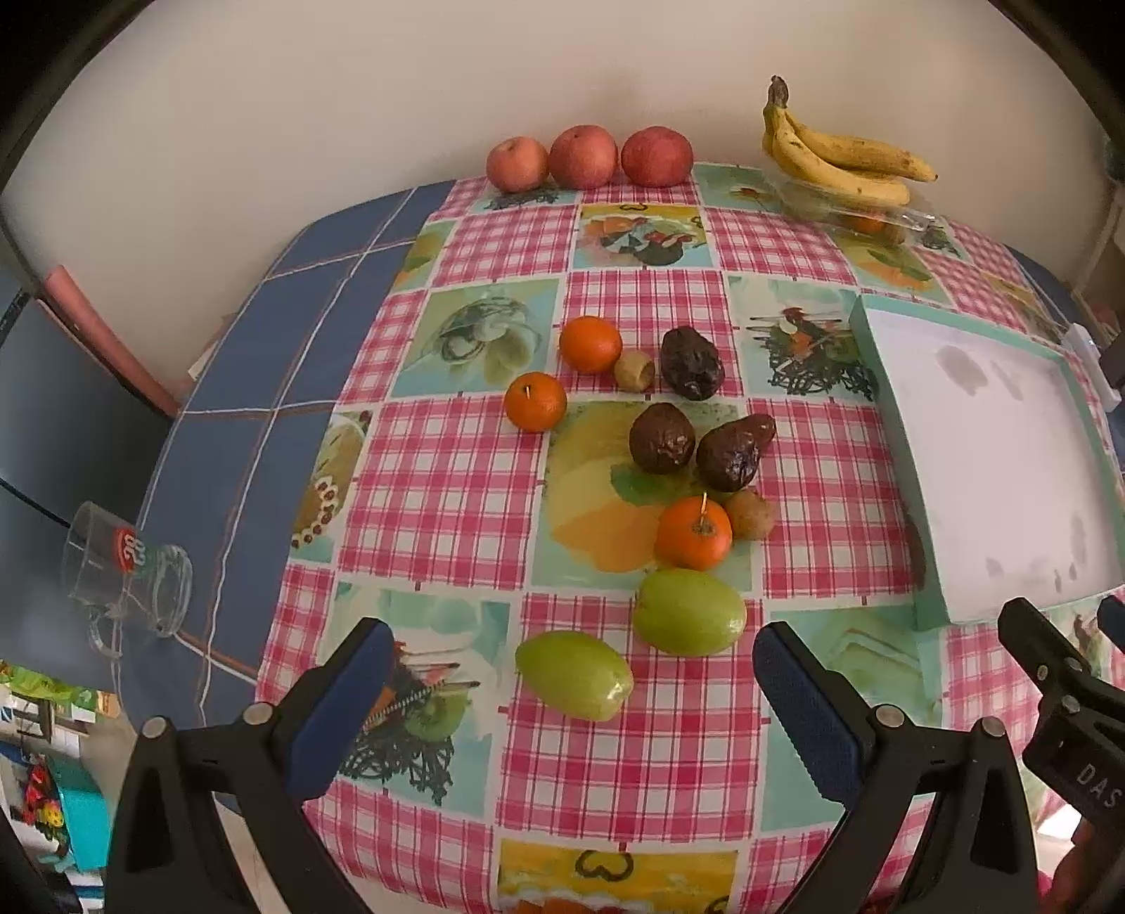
farther one between the small brown fruit at pixel 751,515 and the orange at pixel 588,341 ... orange
the orange at pixel 588,341 grasp width (millimetres) ... 38
